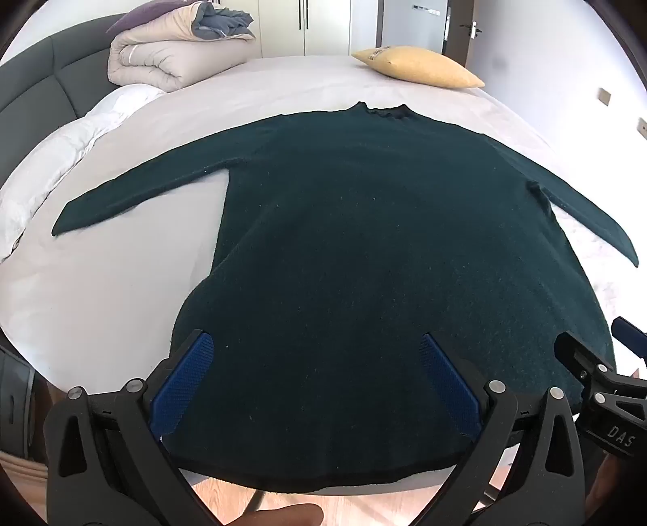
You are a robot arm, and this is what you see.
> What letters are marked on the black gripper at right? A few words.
The letters "DAS"
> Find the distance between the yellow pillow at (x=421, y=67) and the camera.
0.660 metres
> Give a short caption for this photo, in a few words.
Dark green sweater spread on a bed
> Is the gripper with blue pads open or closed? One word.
Open
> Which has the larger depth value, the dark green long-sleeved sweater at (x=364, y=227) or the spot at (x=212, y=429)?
the dark green long-sleeved sweater at (x=364, y=227)
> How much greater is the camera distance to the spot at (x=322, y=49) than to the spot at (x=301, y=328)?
1.462 metres
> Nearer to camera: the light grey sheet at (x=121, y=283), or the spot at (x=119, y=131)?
the light grey sheet at (x=121, y=283)
